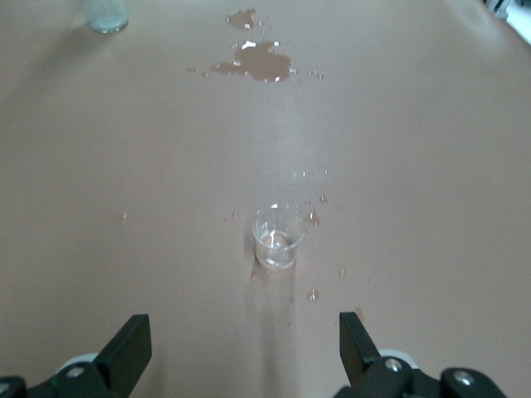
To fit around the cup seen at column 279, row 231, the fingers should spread 58 mm.
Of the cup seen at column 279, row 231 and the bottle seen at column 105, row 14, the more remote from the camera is the bottle.
